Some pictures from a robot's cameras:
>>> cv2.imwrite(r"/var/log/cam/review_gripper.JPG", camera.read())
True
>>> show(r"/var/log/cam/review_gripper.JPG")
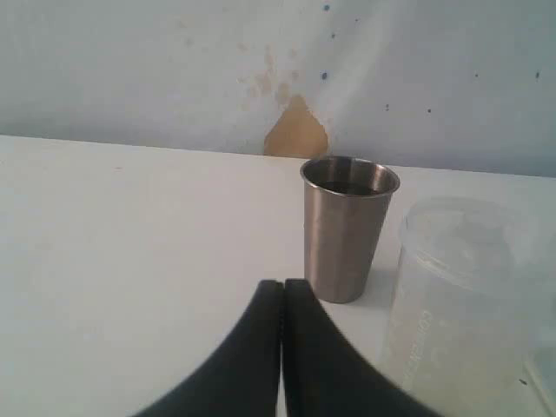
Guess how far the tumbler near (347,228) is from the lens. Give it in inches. about 14.3 inches
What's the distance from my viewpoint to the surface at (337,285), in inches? about 15.8 inches
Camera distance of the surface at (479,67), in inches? about 26.4 inches
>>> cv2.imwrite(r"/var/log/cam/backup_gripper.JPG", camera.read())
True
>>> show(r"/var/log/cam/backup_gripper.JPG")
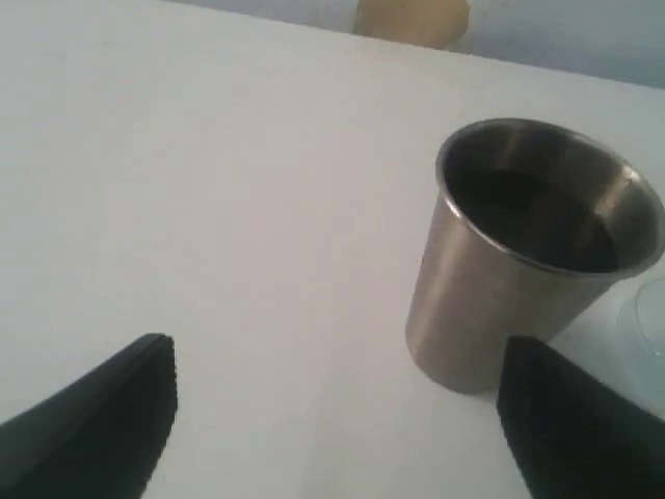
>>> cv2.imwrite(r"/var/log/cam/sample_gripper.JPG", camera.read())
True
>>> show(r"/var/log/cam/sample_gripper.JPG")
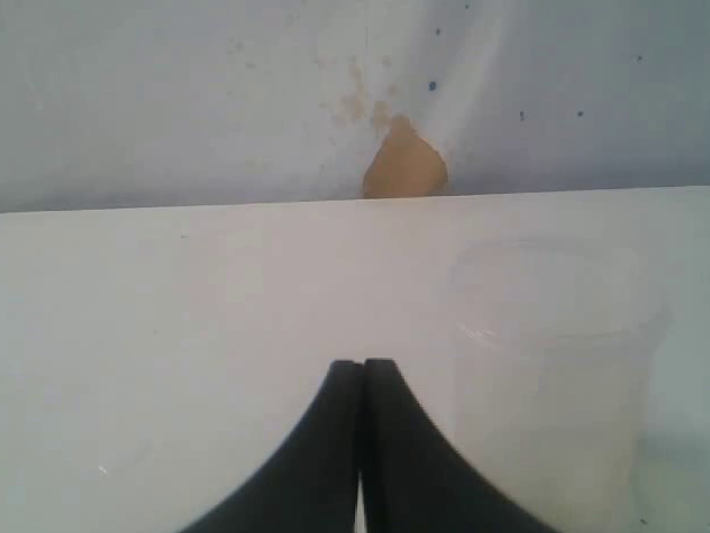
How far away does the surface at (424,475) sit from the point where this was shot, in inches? about 3.0 inches
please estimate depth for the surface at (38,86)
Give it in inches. about 24.4 inches
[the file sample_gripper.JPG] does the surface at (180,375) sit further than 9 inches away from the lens yes
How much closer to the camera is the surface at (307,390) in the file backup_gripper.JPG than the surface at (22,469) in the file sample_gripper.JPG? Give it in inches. 3.0 inches
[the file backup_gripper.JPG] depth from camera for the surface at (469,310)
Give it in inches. about 8.4 inches
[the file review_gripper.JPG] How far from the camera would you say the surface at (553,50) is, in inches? about 25.6 inches
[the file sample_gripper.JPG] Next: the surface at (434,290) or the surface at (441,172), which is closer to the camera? the surface at (434,290)
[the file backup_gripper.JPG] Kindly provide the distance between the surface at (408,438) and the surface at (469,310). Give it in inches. about 3.4 inches
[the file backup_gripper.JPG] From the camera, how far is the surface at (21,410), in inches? about 9.6 inches
